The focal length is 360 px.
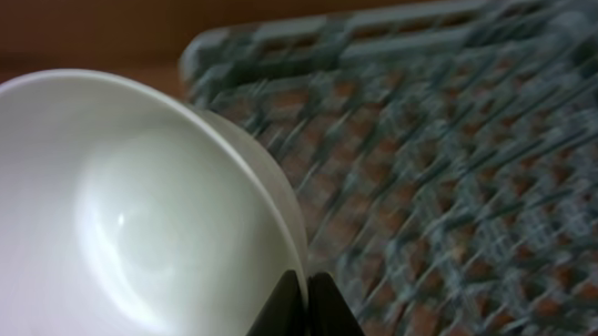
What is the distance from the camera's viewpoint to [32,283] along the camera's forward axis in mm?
133

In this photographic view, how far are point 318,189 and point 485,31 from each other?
0.284 m

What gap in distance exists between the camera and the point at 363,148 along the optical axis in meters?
0.398

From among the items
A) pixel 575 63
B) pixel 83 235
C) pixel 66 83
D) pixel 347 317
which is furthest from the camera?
pixel 575 63

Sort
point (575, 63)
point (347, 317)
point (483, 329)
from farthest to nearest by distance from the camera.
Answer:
point (575, 63) → point (483, 329) → point (347, 317)

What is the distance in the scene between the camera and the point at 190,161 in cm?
13.9

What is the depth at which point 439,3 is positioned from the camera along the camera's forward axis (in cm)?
36.9

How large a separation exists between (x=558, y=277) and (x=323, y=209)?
0.828 ft

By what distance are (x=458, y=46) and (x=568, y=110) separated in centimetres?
15.6

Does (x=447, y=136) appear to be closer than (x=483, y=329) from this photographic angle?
No

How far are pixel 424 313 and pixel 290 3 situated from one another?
1.139 feet

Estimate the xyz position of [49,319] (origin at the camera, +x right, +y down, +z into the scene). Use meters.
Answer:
(-0.092, 0.056, 0.135)

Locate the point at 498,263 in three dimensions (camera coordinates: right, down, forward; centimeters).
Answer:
(20.5, 9.8, 36.5)

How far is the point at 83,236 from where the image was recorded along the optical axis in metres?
0.146

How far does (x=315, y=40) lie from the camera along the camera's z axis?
0.371 m

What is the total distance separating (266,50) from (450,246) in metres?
0.276

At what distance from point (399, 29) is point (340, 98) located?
0.323ft

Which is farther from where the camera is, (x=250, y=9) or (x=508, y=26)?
(x=508, y=26)

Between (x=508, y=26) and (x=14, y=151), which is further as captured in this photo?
(x=508, y=26)

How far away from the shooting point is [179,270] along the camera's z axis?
150mm

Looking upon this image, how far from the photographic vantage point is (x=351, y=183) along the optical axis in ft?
1.258

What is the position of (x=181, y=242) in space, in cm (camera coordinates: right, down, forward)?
(-4.8, 3.0, 14.7)

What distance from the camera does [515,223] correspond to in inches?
14.96
